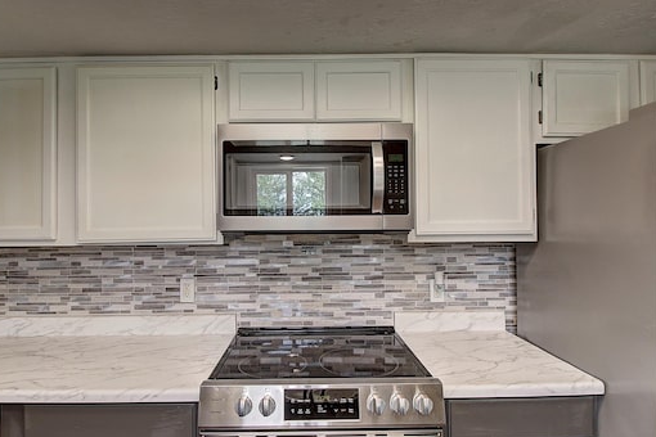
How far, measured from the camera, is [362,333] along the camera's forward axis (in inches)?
80.5

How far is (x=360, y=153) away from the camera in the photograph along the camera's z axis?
1759 mm

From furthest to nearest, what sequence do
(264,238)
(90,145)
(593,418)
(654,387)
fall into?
(264,238) > (90,145) > (593,418) > (654,387)

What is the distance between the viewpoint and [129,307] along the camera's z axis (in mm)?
2037

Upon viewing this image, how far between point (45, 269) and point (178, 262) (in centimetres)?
60

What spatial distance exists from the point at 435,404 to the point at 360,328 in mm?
682

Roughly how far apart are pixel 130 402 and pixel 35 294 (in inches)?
39.0

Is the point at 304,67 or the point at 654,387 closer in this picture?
the point at 654,387

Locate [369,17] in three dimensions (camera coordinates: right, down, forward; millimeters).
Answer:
(139, -676, 1528)

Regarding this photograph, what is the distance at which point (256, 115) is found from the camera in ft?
5.89

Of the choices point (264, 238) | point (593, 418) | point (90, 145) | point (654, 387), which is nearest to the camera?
point (654, 387)

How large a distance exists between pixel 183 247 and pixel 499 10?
1566 mm

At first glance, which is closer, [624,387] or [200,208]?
[624,387]

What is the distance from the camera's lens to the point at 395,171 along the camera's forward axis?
69.6 inches

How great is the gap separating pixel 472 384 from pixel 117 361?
126 cm

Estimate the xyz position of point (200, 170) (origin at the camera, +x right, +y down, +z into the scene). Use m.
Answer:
(-0.51, -0.19, 1.78)

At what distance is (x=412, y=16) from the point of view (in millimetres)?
1531

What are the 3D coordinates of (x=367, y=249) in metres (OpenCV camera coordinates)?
(0.18, 0.15, 2.10)

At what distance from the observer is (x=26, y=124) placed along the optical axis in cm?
178

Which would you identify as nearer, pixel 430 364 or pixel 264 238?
pixel 430 364

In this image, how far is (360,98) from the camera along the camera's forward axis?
182 centimetres

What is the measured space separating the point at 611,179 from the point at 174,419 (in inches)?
60.3

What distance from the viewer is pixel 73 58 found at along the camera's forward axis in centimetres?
179
